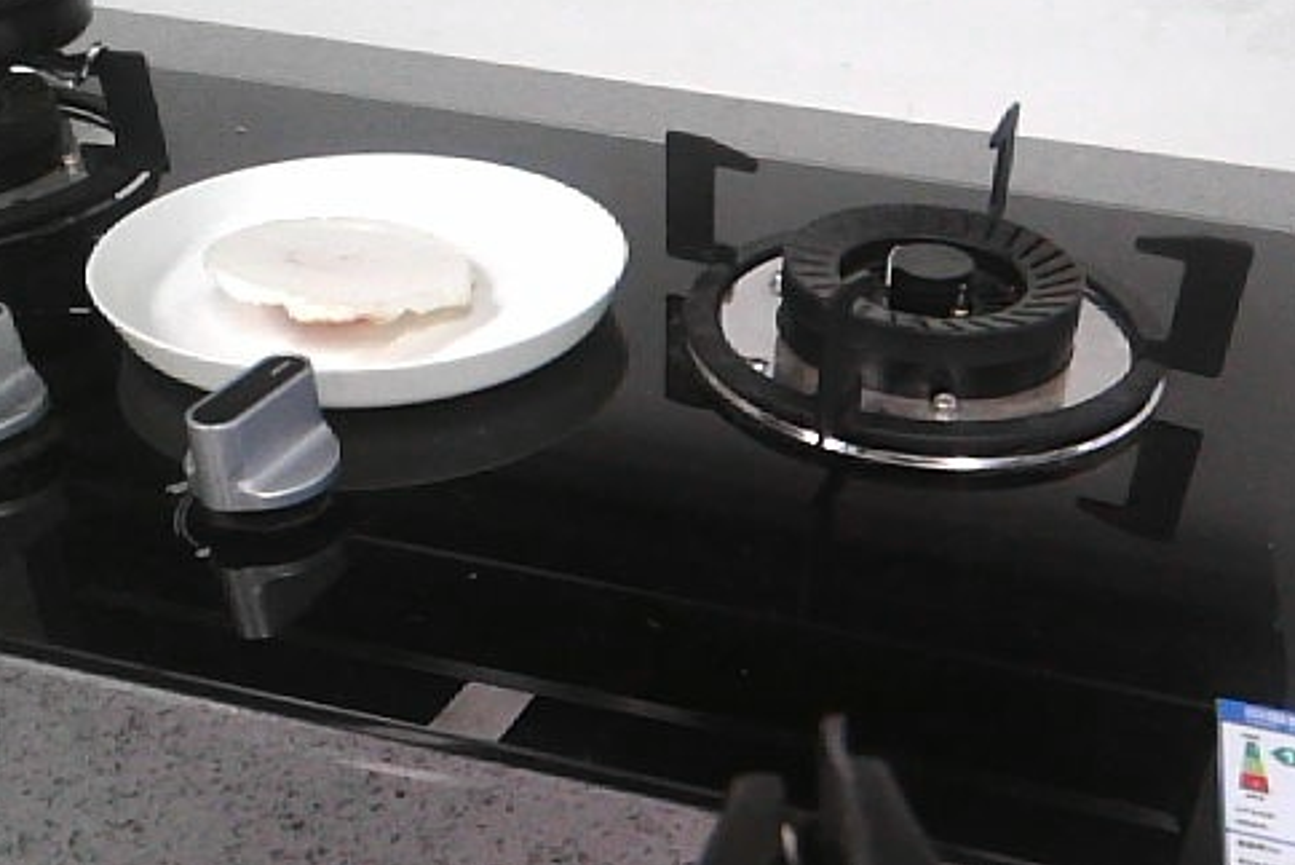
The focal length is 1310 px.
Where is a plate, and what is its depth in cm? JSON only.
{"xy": [544, 247], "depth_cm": 51.7}
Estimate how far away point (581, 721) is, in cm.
32.2
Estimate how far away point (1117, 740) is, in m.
0.327
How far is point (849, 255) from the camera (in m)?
0.490
